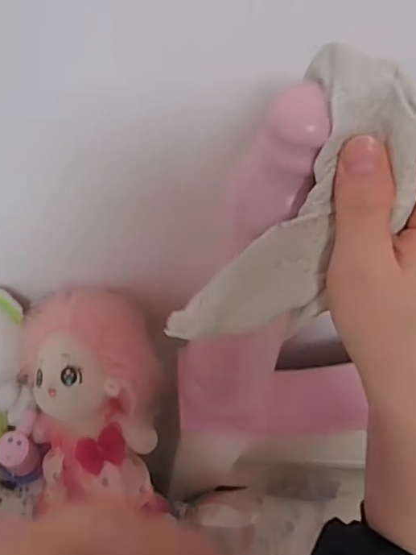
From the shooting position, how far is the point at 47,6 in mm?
791

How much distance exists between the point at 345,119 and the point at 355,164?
0.019 meters

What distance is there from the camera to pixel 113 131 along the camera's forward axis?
914mm

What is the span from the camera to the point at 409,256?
0.229 metres

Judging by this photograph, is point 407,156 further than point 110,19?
No

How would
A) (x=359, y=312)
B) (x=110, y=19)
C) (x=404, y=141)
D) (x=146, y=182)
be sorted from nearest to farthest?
(x=404, y=141), (x=359, y=312), (x=110, y=19), (x=146, y=182)

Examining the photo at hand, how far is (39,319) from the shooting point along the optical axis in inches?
20.96

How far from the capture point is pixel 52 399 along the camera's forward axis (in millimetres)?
496

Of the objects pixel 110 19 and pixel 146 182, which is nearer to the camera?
pixel 110 19

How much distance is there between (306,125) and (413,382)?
0.123 m

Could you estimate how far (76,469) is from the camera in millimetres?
499

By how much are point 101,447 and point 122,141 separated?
1.932 feet

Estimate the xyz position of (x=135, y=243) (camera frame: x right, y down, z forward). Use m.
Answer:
(-0.146, -0.067, 0.998)

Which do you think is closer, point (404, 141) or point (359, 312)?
point (404, 141)

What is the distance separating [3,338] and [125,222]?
507mm

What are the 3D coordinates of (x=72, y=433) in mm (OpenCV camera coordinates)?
(-137, 154, 502)

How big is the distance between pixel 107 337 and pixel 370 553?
0.284 metres

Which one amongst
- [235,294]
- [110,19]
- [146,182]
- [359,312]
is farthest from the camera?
[146,182]

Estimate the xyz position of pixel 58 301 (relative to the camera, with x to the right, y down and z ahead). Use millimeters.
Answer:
(-159, 25, 527)

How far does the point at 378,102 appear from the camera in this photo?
0.222 meters

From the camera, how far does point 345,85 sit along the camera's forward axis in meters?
0.218

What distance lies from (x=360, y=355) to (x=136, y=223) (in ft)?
2.528

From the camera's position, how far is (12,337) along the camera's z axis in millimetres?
521
